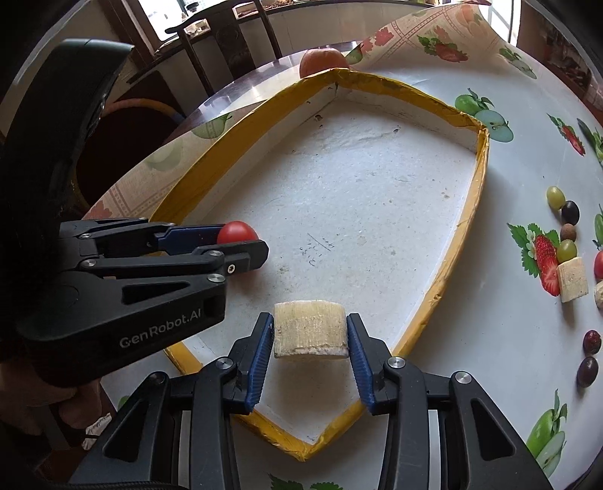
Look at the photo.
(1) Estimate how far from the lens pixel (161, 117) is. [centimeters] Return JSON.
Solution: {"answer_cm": 81.2}
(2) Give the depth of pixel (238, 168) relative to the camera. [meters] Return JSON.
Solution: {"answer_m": 0.196}
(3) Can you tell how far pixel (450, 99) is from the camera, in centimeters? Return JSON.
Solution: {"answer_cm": 21.0}
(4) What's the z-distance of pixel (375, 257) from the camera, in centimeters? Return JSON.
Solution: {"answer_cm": 15.3}
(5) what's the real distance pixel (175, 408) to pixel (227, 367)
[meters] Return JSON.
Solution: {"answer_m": 0.027}
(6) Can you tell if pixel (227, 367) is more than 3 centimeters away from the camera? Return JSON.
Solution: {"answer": true}
